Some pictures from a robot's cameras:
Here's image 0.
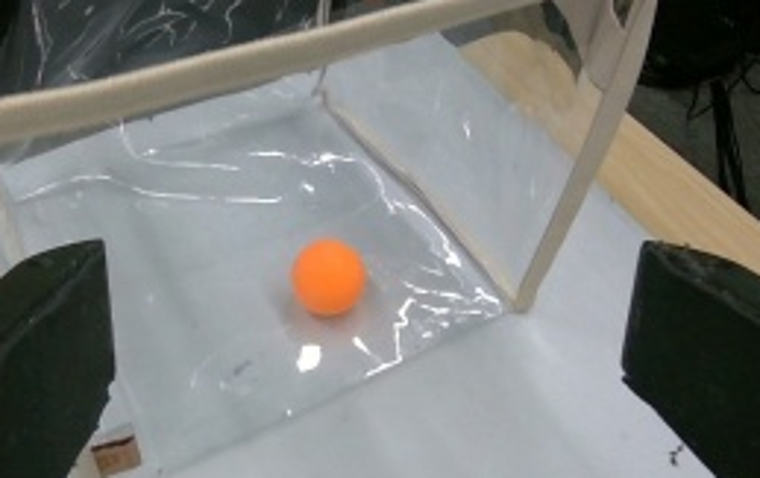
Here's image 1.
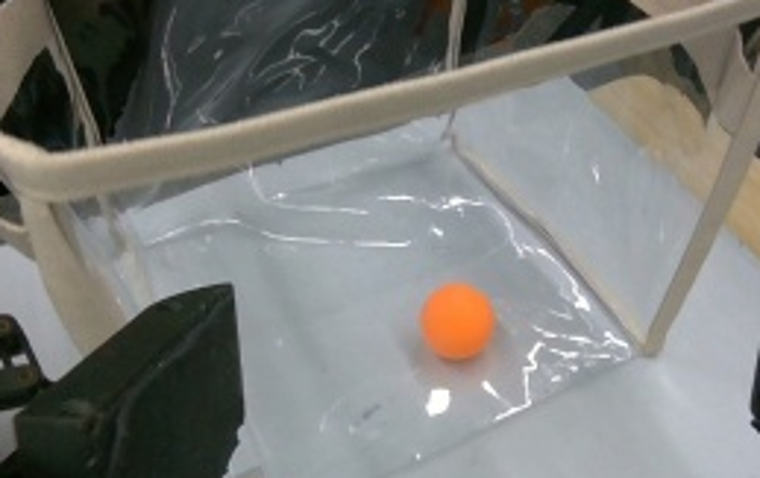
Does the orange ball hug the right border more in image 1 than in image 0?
yes
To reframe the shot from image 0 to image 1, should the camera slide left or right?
left
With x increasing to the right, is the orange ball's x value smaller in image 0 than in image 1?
yes
